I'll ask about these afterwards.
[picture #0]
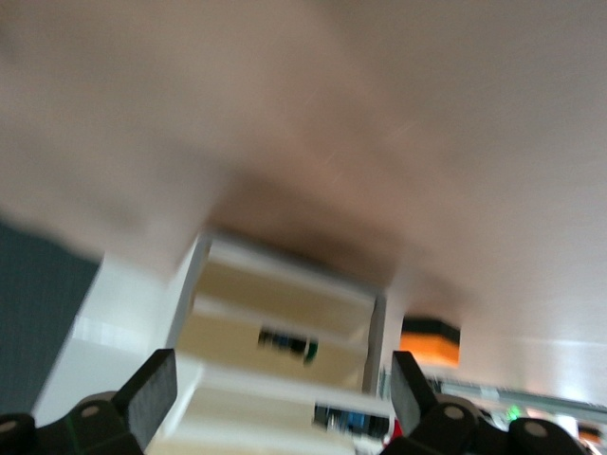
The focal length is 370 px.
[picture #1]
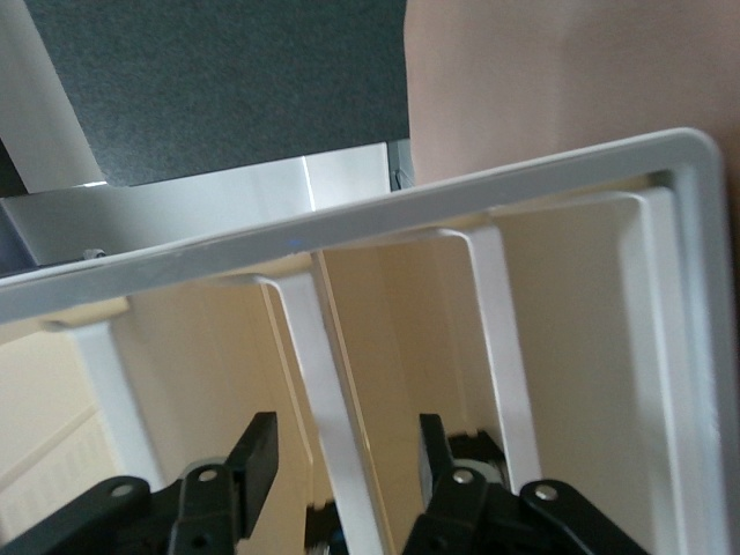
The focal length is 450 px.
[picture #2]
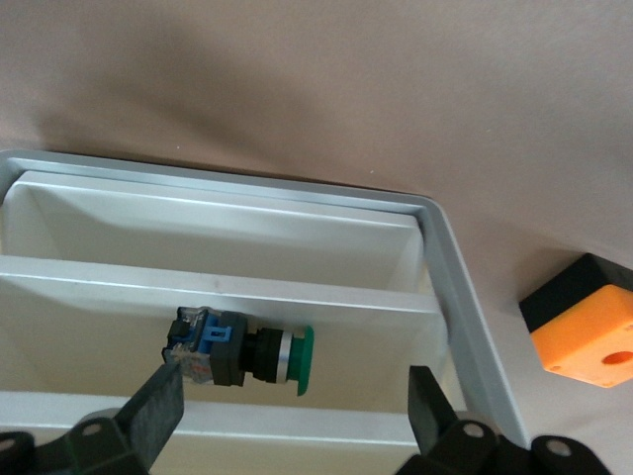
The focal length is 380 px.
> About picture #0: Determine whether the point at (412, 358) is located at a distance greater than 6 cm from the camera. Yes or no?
Yes.
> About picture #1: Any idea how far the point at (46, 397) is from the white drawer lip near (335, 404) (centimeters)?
That's roughly 14.6 cm.
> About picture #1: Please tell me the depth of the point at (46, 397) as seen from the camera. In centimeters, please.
Somewhere near 20.4 cm.
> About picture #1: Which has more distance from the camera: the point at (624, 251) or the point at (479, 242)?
The point at (624, 251) is farther.
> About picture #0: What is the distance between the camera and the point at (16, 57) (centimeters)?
Approximately 23.9 cm.
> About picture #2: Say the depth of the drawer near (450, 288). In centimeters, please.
Maybe 21.4 cm.
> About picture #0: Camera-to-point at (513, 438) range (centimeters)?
9.6 cm, roughly.
